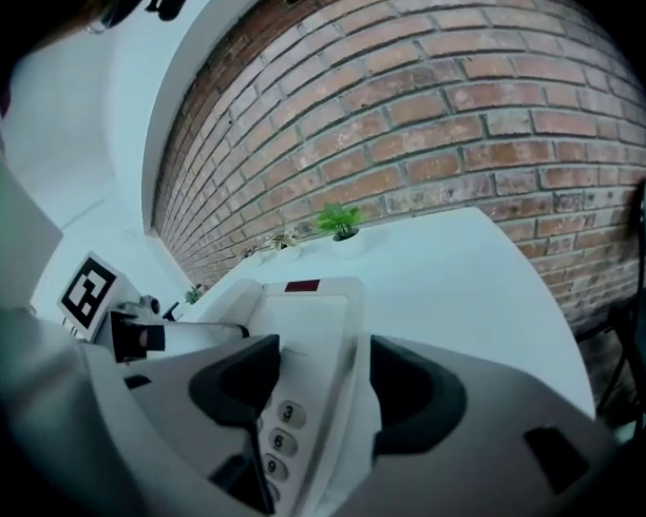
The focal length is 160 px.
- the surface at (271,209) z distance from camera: 47.2 cm
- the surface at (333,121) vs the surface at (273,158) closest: The surface at (333,121)
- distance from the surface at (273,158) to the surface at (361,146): 22.8 cm
